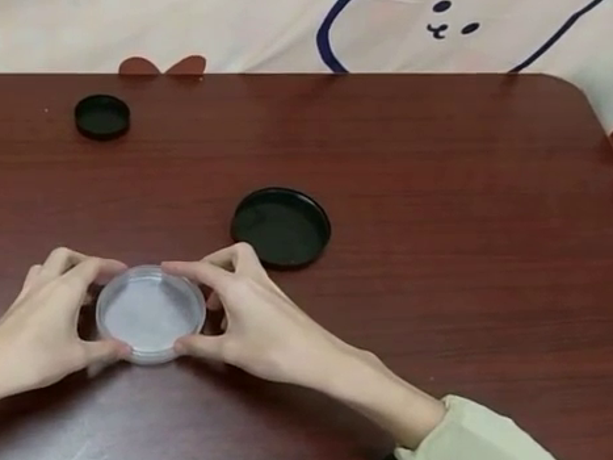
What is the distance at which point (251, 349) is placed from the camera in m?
0.40

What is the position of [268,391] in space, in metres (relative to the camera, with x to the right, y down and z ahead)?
(-0.028, 0.138, 0.481)

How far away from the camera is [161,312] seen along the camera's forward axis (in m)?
0.49

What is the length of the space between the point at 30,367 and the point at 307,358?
6.63 inches

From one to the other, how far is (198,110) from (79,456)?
0.38 meters

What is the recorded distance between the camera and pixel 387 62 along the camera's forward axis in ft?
2.28

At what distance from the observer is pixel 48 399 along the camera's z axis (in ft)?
1.42

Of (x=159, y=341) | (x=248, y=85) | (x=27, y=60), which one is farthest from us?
(x=248, y=85)

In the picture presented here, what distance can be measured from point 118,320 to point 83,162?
175mm

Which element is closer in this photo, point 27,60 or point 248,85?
point 27,60

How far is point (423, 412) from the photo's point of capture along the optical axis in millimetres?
386

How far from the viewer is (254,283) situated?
16.54 inches

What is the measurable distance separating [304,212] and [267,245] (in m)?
0.05

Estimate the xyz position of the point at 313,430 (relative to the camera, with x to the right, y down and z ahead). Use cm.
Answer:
(0.6, 16.6, 47.2)

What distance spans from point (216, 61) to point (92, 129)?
156 mm

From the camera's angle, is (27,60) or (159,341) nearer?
(159,341)

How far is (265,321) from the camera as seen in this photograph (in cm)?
40.4

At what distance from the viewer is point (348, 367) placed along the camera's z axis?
1.268 feet

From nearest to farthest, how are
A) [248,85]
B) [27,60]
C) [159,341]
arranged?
[159,341], [27,60], [248,85]

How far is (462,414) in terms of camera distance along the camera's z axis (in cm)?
38.0

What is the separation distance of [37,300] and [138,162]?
22.7cm

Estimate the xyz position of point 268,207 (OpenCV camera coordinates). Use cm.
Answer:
(-3.3, -2.2, 55.5)
